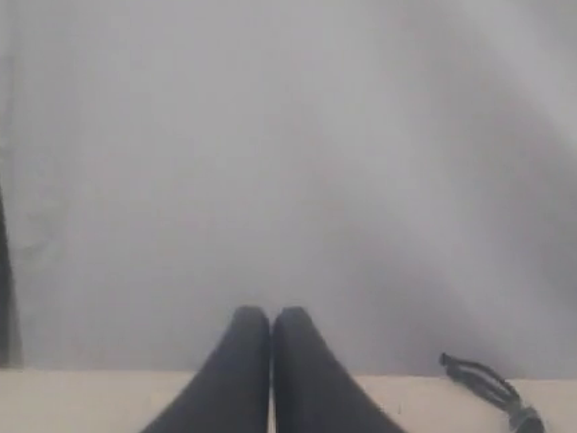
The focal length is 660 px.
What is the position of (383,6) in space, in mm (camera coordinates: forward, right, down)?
(698, 101, -224)

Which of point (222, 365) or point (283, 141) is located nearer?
point (222, 365)

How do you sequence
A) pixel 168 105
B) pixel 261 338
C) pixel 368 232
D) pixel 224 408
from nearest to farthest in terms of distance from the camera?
pixel 224 408 < pixel 261 338 < pixel 168 105 < pixel 368 232

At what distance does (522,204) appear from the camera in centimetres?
81.2

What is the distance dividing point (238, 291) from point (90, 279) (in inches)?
6.62

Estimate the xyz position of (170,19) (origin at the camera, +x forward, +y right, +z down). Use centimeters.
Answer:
(66.5, -12.0, -20.1)

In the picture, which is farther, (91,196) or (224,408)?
(91,196)

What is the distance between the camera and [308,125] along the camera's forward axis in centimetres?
73.1

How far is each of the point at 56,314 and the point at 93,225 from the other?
108 mm

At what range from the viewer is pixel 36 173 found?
69.0cm

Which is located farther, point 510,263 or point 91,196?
point 510,263

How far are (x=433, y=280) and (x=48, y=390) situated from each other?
0.45 m

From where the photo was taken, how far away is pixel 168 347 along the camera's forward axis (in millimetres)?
776

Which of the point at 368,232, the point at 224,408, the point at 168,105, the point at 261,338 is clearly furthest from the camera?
the point at 368,232

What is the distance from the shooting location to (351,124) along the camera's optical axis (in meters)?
0.74

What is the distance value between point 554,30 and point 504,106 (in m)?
0.10

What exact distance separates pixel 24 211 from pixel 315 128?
1.066 ft

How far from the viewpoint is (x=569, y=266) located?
85.4 cm

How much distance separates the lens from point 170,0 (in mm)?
657

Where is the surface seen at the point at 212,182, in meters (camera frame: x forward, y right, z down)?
(0.730, -0.085, -0.037)

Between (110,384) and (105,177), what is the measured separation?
0.701 feet

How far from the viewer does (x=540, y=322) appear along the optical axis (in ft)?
2.86

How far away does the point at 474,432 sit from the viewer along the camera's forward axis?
0.66m
